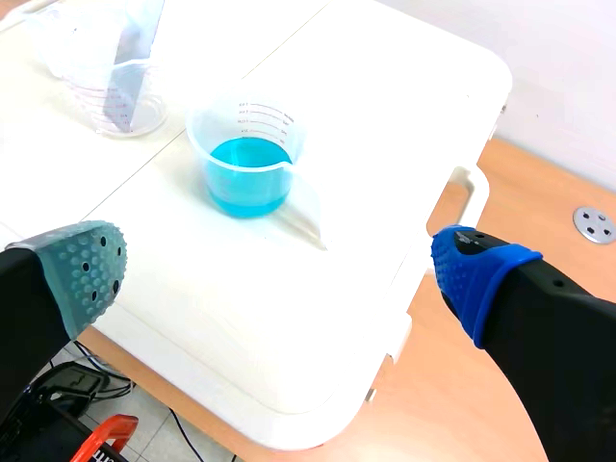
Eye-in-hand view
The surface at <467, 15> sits 63.1 cm from the camera.
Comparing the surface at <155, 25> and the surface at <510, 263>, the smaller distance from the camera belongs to the surface at <510, 263>.
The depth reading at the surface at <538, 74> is 64.5 cm.
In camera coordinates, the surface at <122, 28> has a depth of 34.0 cm.
